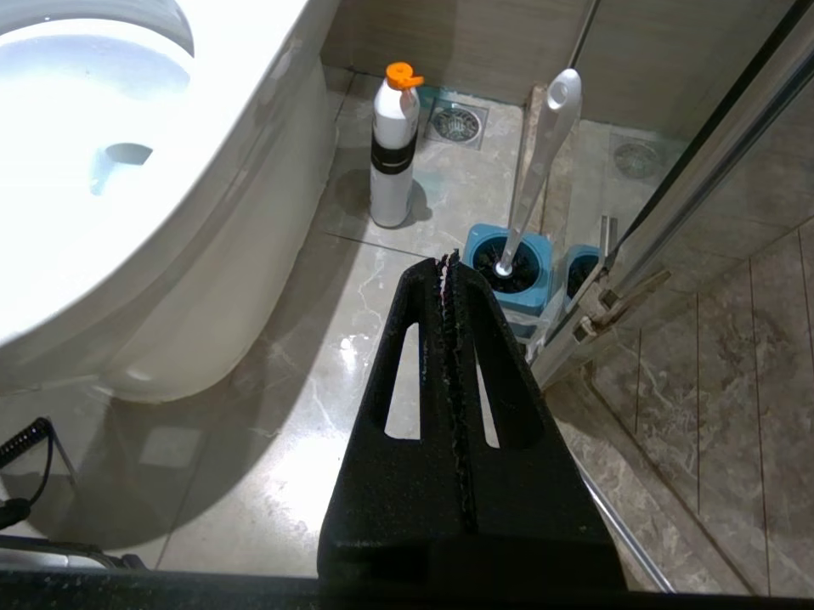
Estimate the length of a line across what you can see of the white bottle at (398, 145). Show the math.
Real size ≈ 5.4 cm
Edge pixels: (372, 142), (413, 147)
Size in pixels = √((413 − 372)² + (147 − 142)²) = 41 px
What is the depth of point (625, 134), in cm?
92.2
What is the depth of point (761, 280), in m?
0.801
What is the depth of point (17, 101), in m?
0.556
